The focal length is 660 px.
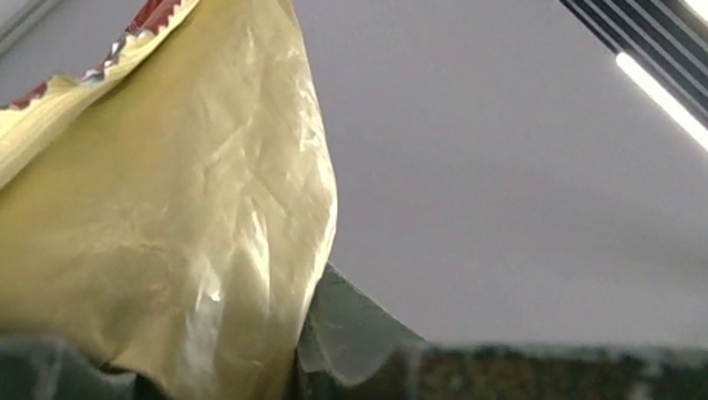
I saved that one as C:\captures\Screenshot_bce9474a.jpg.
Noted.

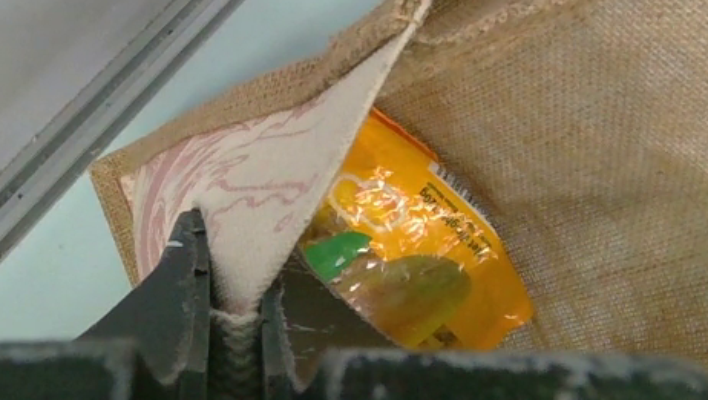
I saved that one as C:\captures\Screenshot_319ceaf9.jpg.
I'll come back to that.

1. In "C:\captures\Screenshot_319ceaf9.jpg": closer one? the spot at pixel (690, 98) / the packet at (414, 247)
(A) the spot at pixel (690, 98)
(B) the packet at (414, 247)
(A) the spot at pixel (690, 98)
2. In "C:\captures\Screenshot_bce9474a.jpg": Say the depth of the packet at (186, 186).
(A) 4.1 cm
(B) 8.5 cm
(B) 8.5 cm
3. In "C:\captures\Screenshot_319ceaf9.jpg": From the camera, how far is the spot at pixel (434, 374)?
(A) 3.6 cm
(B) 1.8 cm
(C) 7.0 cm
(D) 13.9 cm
(A) 3.6 cm
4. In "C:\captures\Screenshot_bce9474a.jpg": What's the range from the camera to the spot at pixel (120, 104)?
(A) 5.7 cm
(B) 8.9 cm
(B) 8.9 cm
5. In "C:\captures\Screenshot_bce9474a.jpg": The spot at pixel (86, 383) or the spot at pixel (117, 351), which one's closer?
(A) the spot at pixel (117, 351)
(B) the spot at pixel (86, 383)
(B) the spot at pixel (86, 383)
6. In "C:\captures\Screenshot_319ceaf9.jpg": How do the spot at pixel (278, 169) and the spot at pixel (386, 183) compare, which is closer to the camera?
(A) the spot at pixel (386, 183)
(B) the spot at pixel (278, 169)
(B) the spot at pixel (278, 169)
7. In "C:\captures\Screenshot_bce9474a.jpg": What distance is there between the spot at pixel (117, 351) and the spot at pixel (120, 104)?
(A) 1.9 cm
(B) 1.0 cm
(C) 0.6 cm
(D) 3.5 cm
(D) 3.5 cm
